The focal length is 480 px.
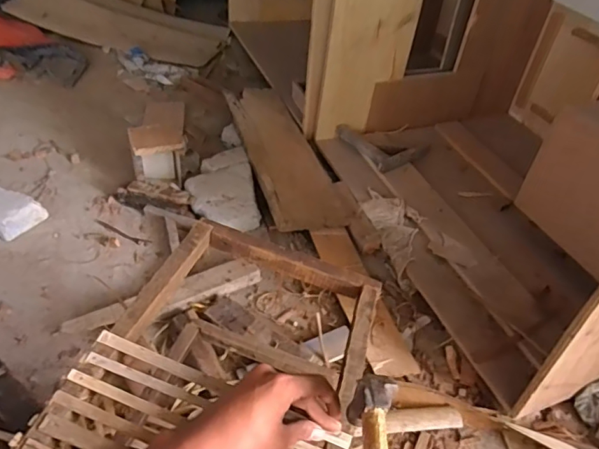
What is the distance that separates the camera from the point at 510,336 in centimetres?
95.6

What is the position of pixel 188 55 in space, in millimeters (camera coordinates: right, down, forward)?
(-443, -678, 1927)

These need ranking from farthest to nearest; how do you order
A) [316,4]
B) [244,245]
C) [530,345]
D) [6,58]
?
[6,58] → [316,4] → [530,345] → [244,245]

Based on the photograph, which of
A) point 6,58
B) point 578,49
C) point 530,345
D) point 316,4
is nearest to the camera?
point 530,345

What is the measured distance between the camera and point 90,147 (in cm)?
143.6

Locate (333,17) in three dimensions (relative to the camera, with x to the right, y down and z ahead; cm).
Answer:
(8.6, -52.5, 122.0)

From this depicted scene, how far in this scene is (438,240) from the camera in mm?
1138

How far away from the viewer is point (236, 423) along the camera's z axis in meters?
0.405

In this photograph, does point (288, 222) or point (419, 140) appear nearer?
point (288, 222)

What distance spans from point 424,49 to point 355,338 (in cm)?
166.4

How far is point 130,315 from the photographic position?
0.528 meters

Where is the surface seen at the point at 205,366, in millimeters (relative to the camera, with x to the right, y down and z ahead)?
(-171, 260, 880)

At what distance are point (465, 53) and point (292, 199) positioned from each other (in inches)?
28.47

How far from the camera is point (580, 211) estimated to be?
104.8 cm

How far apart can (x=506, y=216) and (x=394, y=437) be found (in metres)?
0.699

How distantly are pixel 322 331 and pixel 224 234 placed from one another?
39.4cm

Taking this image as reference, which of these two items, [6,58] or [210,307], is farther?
[6,58]

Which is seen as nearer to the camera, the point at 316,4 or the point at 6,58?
the point at 316,4

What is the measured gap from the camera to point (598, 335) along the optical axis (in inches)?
28.41

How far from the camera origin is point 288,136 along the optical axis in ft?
4.723

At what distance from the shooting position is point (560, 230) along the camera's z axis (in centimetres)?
109.6

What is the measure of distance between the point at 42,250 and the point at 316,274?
0.790m

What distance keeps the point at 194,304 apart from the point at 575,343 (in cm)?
69.1
